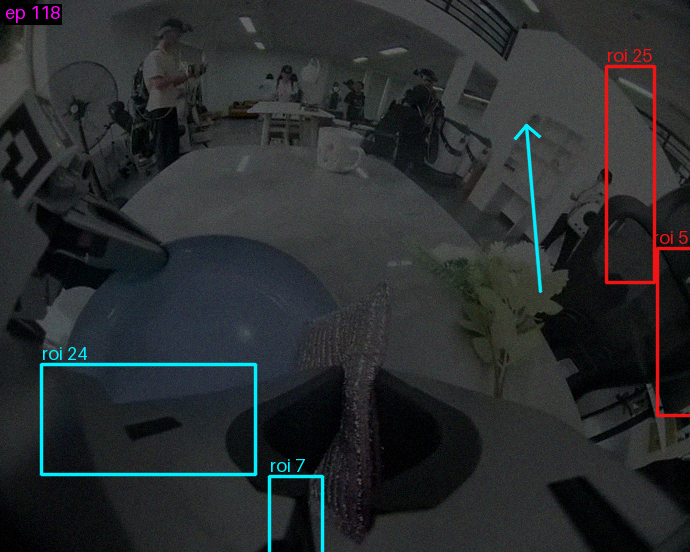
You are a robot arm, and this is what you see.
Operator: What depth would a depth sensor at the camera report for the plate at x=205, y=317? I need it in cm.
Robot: 15.1
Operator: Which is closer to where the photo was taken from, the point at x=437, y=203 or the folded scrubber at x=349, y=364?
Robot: folded scrubber at x=349, y=364
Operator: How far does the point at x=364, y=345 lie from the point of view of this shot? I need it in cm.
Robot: 10.2
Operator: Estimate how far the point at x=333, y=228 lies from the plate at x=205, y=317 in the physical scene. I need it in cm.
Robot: 19.7
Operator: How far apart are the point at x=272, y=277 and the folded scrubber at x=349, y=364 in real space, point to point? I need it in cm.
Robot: 11.3
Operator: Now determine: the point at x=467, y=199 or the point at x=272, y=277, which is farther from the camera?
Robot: point at x=467, y=199
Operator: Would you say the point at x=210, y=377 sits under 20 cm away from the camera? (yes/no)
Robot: yes
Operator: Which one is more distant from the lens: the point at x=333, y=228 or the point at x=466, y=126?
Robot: point at x=466, y=126
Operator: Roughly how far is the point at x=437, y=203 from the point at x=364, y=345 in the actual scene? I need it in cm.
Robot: 45.3
